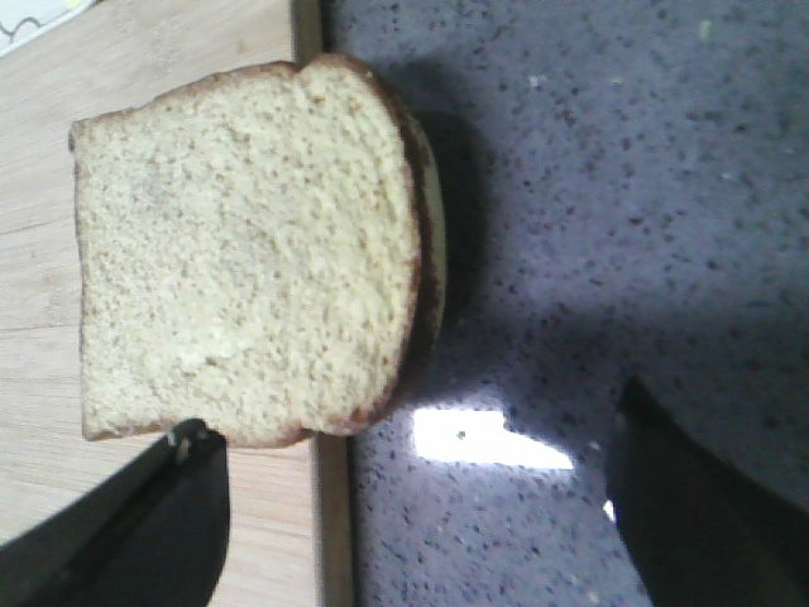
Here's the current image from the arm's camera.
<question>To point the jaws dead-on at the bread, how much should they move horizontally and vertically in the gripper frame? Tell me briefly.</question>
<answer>Shift 4.5 centimeters to the left and 2.5 centimeters up.</answer>
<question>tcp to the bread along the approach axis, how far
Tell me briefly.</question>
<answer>Estimated 8.0 centimeters.</answer>
